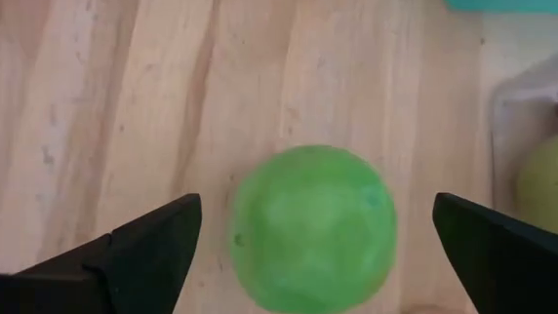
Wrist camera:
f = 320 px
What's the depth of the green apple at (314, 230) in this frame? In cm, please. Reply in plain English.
Somewhere near 11.7 cm.

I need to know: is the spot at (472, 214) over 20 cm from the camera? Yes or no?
no

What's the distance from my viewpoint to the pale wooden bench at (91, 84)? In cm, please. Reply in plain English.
The pale wooden bench at (91, 84) sits about 17.7 cm away.

